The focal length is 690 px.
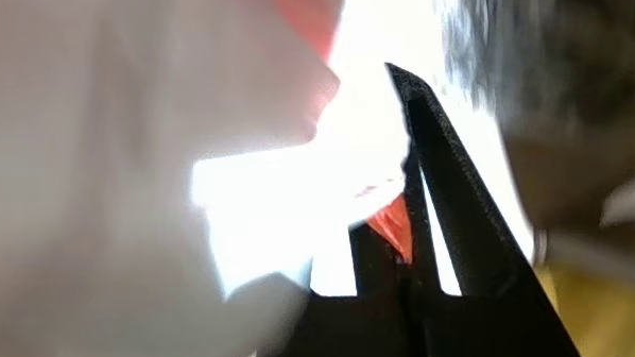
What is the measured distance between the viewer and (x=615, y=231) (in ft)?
1.292

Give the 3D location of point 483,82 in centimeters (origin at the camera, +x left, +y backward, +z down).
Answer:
(-8.9, -36.4, -5.2)

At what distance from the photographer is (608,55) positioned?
346 mm

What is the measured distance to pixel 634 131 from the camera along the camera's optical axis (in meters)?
0.428

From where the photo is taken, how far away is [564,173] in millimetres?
415

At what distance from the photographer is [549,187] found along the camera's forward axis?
0.414 m

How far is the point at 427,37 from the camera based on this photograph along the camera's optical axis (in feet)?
1.158

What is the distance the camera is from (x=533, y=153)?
40.7 centimetres

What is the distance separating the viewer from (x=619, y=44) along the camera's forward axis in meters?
0.342

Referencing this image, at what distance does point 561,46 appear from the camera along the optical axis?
343 millimetres
